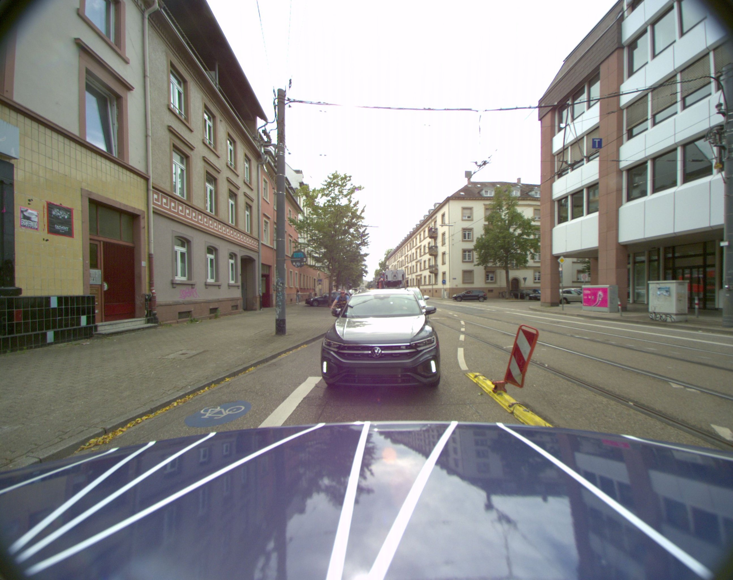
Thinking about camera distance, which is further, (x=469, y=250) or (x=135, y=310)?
(x=469, y=250)

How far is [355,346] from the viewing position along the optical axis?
360cm

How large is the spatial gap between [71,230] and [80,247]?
0.43 metres

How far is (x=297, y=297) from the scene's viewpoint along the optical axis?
27763mm

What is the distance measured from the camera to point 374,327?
425 centimetres

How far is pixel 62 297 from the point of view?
6219mm

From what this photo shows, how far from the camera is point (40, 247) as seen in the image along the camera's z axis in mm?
5689

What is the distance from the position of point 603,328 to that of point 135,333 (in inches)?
665

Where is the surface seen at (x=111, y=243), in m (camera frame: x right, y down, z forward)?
(-7.62, -1.45, 7.66)

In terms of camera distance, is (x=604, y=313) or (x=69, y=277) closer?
(x=69, y=277)

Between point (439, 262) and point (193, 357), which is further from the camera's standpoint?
point (439, 262)

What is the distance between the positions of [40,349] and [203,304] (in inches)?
246

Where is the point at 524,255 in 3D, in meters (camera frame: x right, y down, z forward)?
(19.02, -4.58, 31.26)

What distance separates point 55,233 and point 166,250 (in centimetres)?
357

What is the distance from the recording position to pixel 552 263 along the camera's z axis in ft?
62.8

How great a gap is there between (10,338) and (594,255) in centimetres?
2707

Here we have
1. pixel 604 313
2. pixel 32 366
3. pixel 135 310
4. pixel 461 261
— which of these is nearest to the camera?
pixel 32 366

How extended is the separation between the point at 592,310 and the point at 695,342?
317 inches

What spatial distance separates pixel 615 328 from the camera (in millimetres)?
10426

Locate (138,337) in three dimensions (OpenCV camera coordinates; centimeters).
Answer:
(-693, 134, 779)

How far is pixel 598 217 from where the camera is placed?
51.0 feet

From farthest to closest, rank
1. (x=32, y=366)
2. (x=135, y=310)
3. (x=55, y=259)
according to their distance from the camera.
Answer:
(x=135, y=310) → (x=55, y=259) → (x=32, y=366)

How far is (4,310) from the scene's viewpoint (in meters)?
5.11
